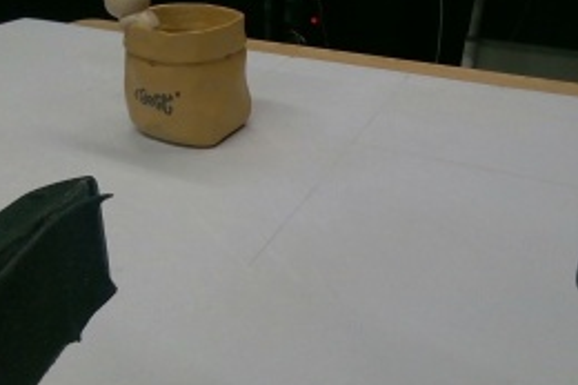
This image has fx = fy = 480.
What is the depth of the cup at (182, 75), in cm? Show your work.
Actual span ≈ 7.8 cm
Edge pixels: (124, 78), (244, 73)
Span in pixels = sqrt((244 - 124)^2 + (78 - 73)^2) = 120 px
Distance from the camera = focal length * actual span / span in pixels = 480 * 7.8 / 120 = 31.2 cm
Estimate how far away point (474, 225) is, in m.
0.245
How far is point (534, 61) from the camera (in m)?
1.604
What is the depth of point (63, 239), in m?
0.075
